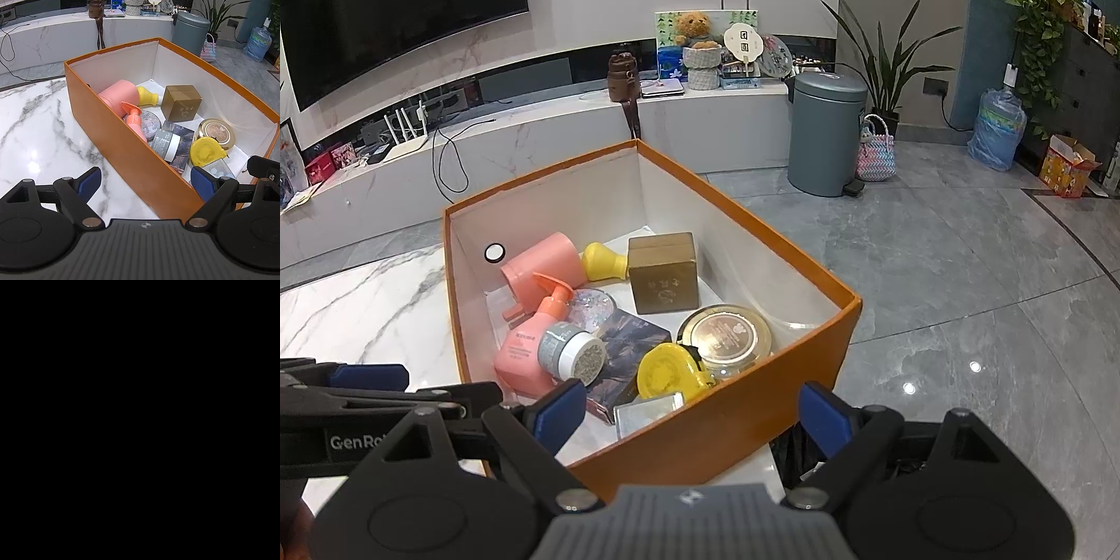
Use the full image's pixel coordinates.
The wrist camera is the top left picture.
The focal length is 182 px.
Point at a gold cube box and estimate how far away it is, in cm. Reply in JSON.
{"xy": [181, 104], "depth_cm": 31.2}
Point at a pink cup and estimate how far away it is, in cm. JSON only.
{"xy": [118, 95], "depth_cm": 29.4}
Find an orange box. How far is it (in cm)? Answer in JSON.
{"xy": [125, 149], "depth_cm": 19.4}
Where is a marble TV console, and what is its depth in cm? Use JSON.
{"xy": [48, 34], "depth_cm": 96.7}
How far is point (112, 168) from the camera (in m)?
0.26
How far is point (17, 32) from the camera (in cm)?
85.1
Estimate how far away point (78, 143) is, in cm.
28.2
